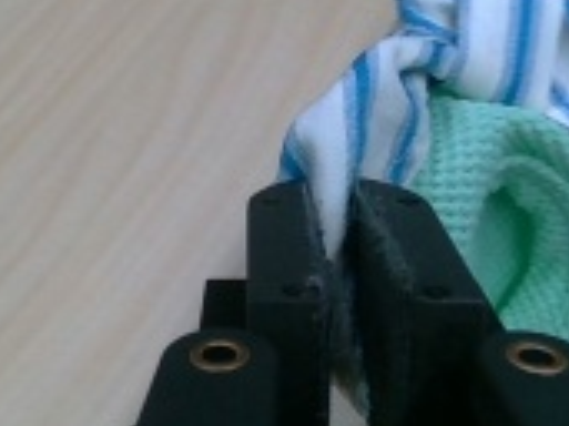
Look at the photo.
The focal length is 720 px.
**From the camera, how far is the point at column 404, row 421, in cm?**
I'd say 8 cm.

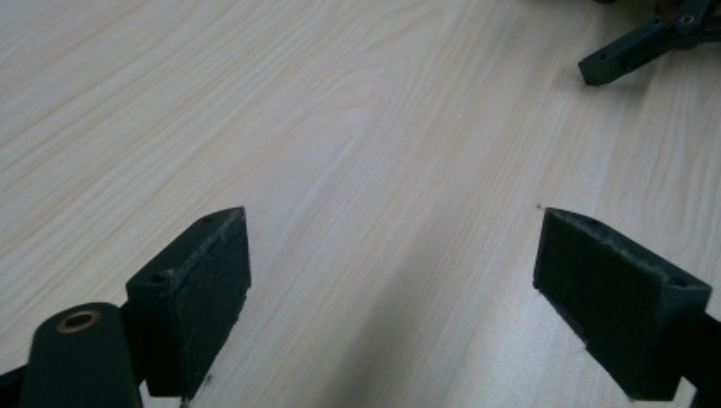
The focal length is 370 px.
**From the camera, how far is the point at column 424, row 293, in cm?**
I'd say 16 cm.

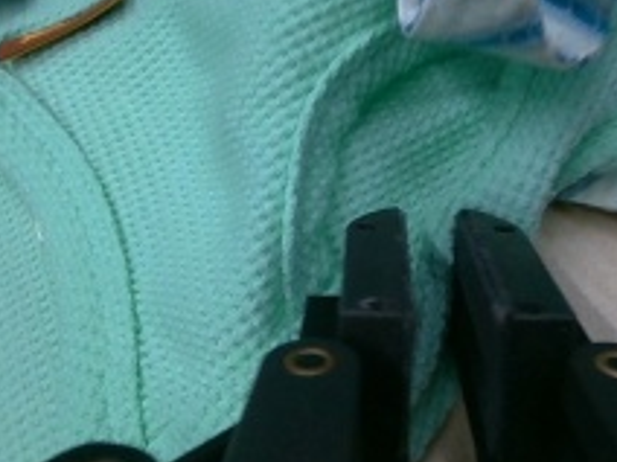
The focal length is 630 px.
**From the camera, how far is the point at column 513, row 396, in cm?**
I'd say 7 cm.

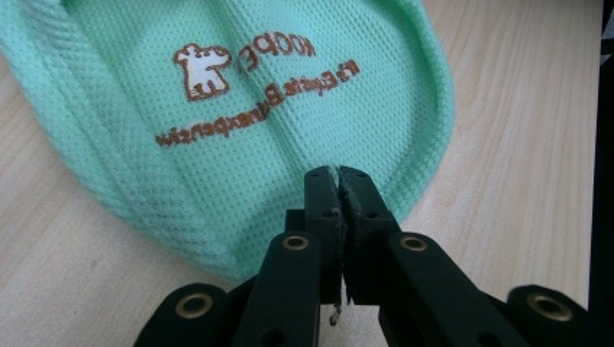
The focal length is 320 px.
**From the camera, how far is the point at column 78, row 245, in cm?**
I'd say 10 cm.

